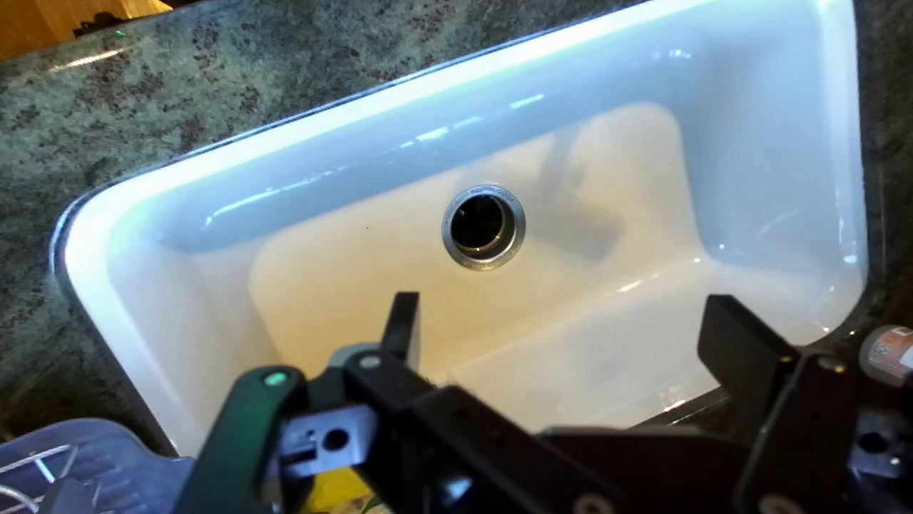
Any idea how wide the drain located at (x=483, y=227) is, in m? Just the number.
0.110
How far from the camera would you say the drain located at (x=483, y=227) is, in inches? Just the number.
27.3
